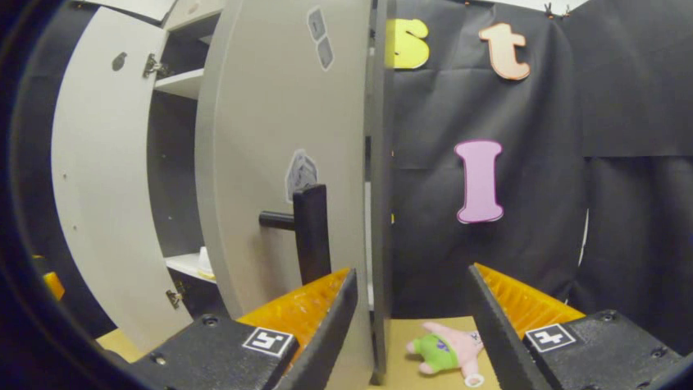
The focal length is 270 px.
> Tell me the distance from the viewpoint to the point at (x=584, y=150). Tell me briefly.
The camera depth at the point at (x=584, y=150) is 636 millimeters.
> For this image, determine the depth of the point at (x=527, y=262). Answer in a sentence.
The estimated depth of the point at (x=527, y=262) from the camera is 772 millimeters.
> Depth reading at the point at (x=437, y=364)? Answer in a sentence.
Looking through the camera, the point at (x=437, y=364) is about 520 millimeters away.
> What's the distance from my viewpoint to the point at (x=372, y=231)? Answer in a sentence.
The z-distance from the camera to the point at (x=372, y=231) is 357 millimeters.
> The point at (x=202, y=64) or the point at (x=526, y=280): which one is nearer the camera? Answer in a sentence.
Comparing the point at (x=202, y=64) with the point at (x=526, y=280), the nearer to the camera is the point at (x=202, y=64).
> What's the depth of the point at (x=482, y=63) in this frame? Answer in a sentence.
Seen from the camera, the point at (x=482, y=63) lies at a depth of 732 millimeters.
> How far apart are the point at (x=527, y=262) and the point at (x=437, y=364) in real space, point to point? Reply in plain English.
Straight-line distance, the point at (x=527, y=262) to the point at (x=437, y=364): 553 millimeters.
